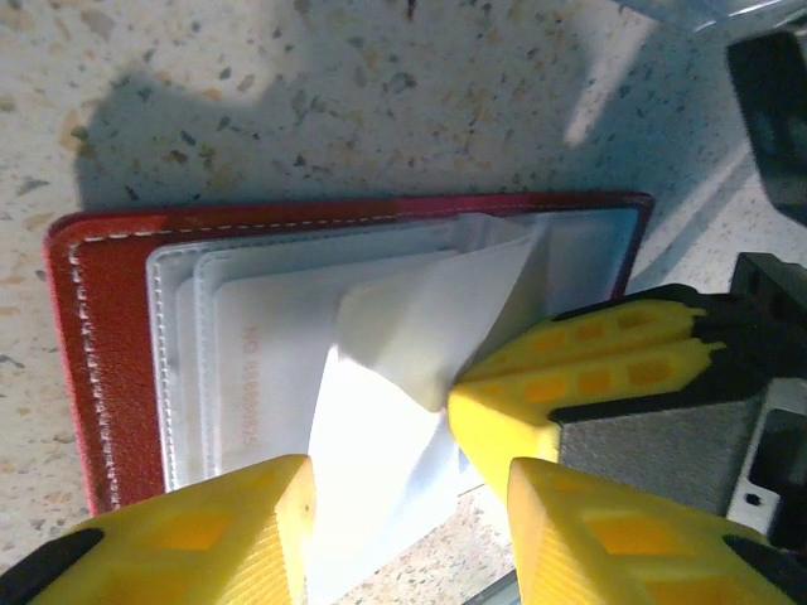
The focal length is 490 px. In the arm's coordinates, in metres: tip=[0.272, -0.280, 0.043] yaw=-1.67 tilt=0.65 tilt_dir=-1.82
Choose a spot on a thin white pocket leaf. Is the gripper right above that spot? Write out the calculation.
Thin white pocket leaf: pixel (441, 315)
Going straight down, the gripper lands at: (342, 405)
Offset right in the image ≈ 0.028 m
Offset up in the image ≈ 0.013 m
Image right, in the arm's axes = (cos(yaw), sin(yaw)) = (cos(-1.67), sin(-1.67)) = (-0.099, -0.995)
Image up, in the arm's axes = (-sin(yaw), cos(yaw)) = (0.995, -0.099)
Move = offset right × image right + offset up × image up = 0.028 × (-0.099, -0.995) + 0.013 × (0.995, -0.099) = (0.010, -0.029) m
New position = tip + move = (0.272, -0.280) + (0.010, -0.029) = (0.282, -0.309) m
Length of the move = √(0.010² + (-0.029)²) = 0.031 m
Lined up (within 0.02 m)? 0.031 ≥ 0.02, so no
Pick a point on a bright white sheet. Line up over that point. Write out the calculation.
Bright white sheet: pixel (378, 480)
Going straight down, the gripper lands at: (342, 405)
Offset right in the image ≈ 0.008 m
Offset up in the image ≈ -0.031 m
Image right, in the arm's axes = (cos(yaw), sin(yaw)) = (cos(-1.67), sin(-1.67)) = (-0.099, -0.995)
Image up, in the arm's axes = (-sin(yaw), cos(yaw)) = (0.995, -0.099)
Move = offset right × image right + offset up × image up = 0.008 × (-0.099, -0.995) + (-0.031) × (0.995, -0.099) = (-0.032, -0.005) m
New position = tip + move = (0.272, -0.280) + (-0.032, -0.005) = (0.240, -0.285) m
Length of the move = √((-0.032)² + (-0.005)²) = 0.032 m
Lined up to begin with (within 0.02 m)? 0.032 ≥ 0.02, so no
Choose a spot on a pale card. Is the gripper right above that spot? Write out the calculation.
Pale card: pixel (252, 391)
Going straight down, the gripper lands at: (342, 405)
Offset right in the image ≈ -0.018 m
Offset up in the image ≈ 0.012 m
Image right, in the arm's axes = (cos(yaw), sin(yaw)) = (cos(-1.67), sin(-1.67)) = (-0.099, -0.995)
Image up, in the arm's axes = (-sin(yaw), cos(yaw)) = (0.995, -0.099)
Move = offset right × image right + offset up × image up = -0.018 × (-0.099, -0.995) + 0.012 × (0.995, -0.099) = (0.014, 0.017) m
New position = tip + move = (0.272, -0.280) + (0.014, 0.017) = (0.286, -0.263) m
Length of the move = √(0.014² + 0.017²) = 0.022 m
Lined up (within 0.02 m)? 0.022 ≥ 0.02, so no
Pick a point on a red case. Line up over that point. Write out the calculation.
Red case: pixel (101, 328)
Going straight down, the gripper lands at: (342, 405)
Offset right in the image ≈ -0.038 m
Offset up in the image ≈ 0.034 m
Image right, in the arm's axes = (cos(yaw), sin(yaw)) = (cos(-1.67), sin(-1.67)) = (-0.099, -0.995)
Image up, in the arm's axes = (-sin(yaw), cos(yaw)) = (0.995, -0.099)
Move = offset right × image right + offset up × image up = -0.038 × (-0.099, -0.995) + 0.034 × (0.995, -0.099) = (0.038, 0.034) m
New position = tip + move = (0.272, -0.280) + (0.038, 0.034) = (0.310, -0.246) m
Length of the move = √(0.038² + 0.034²) = 0.051 m
Lined up to begin with (within 0.02 m)? 0.051 ≥ 0.02, so no
